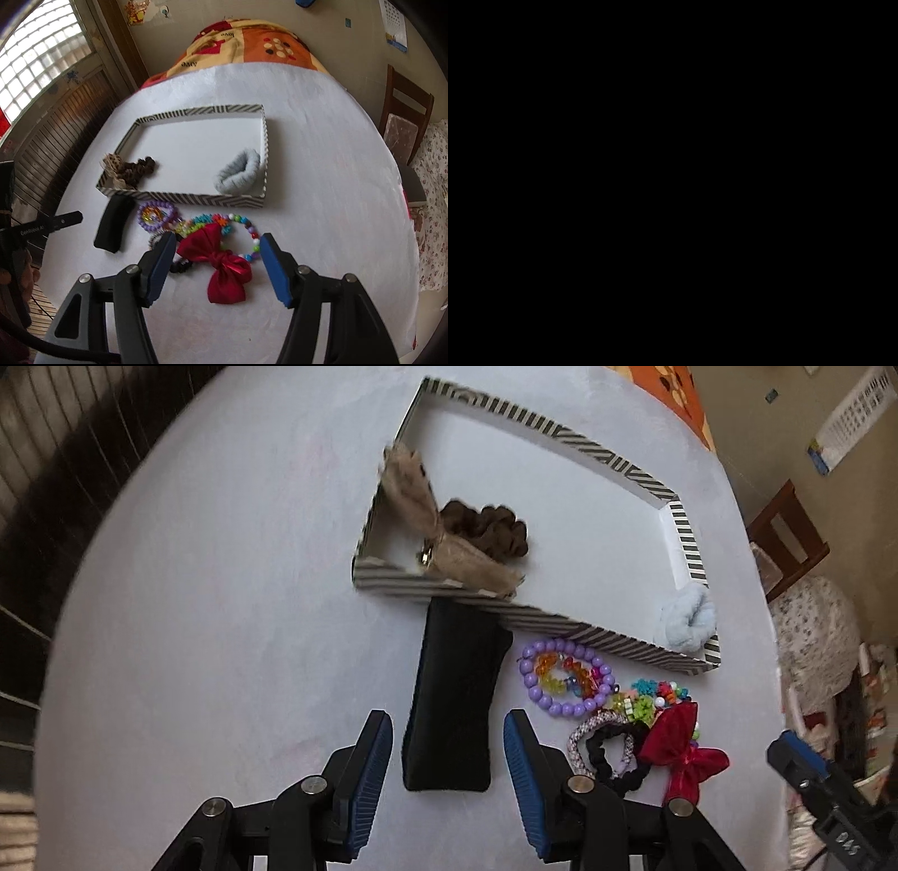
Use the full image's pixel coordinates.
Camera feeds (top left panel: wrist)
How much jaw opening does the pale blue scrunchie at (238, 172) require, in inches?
1.9 in
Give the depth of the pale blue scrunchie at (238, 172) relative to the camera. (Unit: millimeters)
245 mm
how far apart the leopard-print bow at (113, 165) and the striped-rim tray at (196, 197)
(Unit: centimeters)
20.2 cm
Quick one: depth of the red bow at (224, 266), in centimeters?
18.9 cm
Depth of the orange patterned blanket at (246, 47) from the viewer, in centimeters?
42.4 cm
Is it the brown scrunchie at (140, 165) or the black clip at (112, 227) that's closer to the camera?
the black clip
